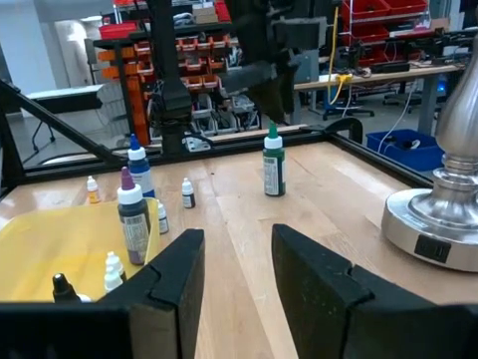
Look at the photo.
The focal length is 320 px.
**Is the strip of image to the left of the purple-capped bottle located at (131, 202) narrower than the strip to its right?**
yes

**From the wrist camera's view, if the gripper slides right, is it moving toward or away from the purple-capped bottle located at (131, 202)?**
away from

